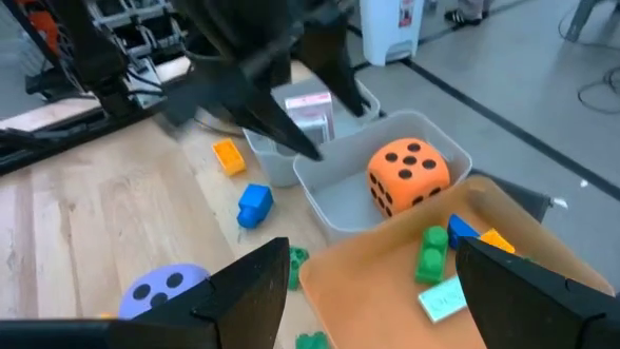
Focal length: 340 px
(1) To bring the teal card to the grey bin located at 348,206, should the robot move it toward the left or the right side of the image?
Solution: left
(2) Hey, the gripper's getting a bit close to the orange foam die — which way should it scoot sideways to back off?
Solution: left
(3) If the teal card were slid to the orange foam die, which way would it move in the image, down or up?
Solution: up
(4) To get the grey bin located at 348,206 to the teal card, which way does it have to go in the frame: down or up?
Solution: down
